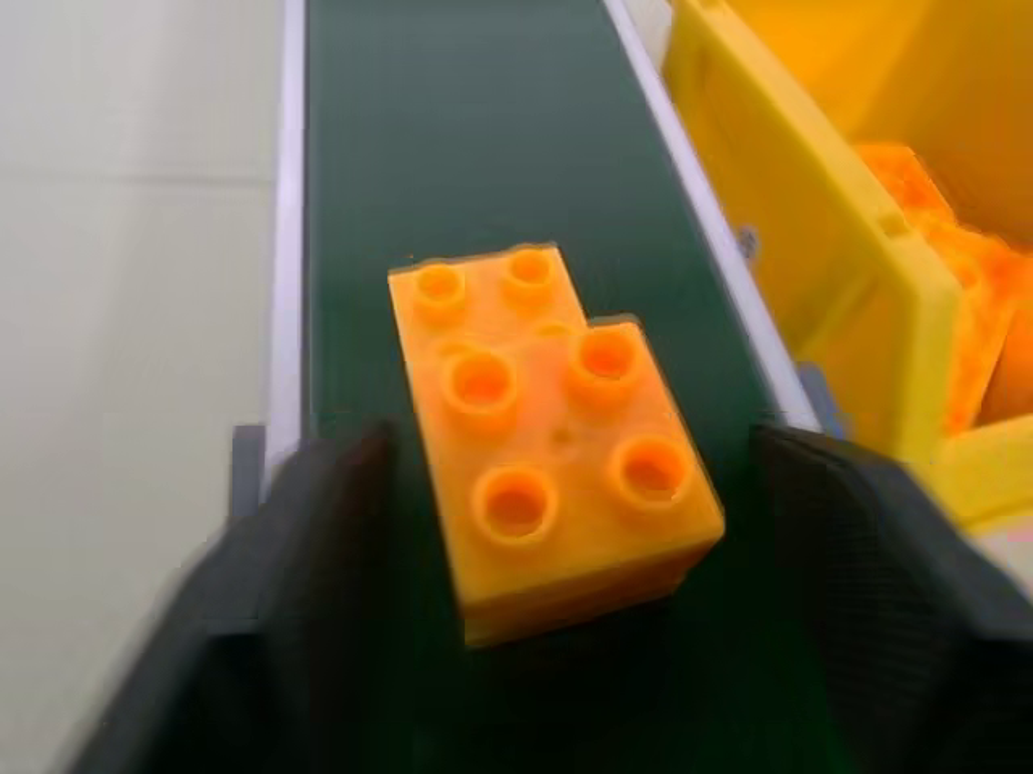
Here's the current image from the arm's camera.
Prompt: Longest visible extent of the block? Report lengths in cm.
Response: 6.0 centimeters

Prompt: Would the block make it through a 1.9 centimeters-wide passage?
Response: No

